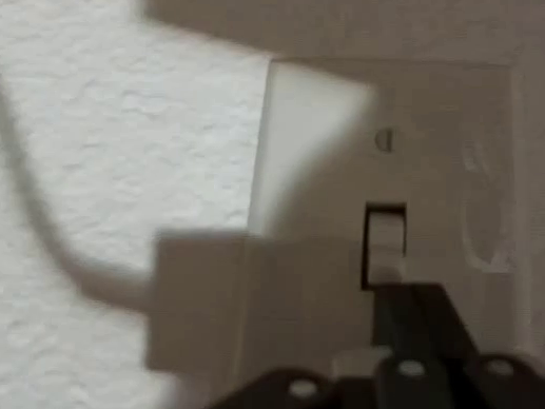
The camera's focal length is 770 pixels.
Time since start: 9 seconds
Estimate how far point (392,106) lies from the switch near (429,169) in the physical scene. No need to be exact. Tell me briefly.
Roughly 0.02 m.
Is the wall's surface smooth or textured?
Textured
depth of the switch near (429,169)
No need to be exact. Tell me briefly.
0.20 m, roughly.
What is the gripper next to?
The gripper is next to the toggle of the light switch.
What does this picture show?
A close-up of a light switch plate on a textured pale wall, with a dark gripper at the bottom and shadows across the scene.
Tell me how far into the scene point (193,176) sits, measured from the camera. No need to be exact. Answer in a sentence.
It's about 0.21 m away.
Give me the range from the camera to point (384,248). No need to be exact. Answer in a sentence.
I'd say 0.19 m.
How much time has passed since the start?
9 seconds have passed since the start.
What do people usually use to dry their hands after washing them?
A towel
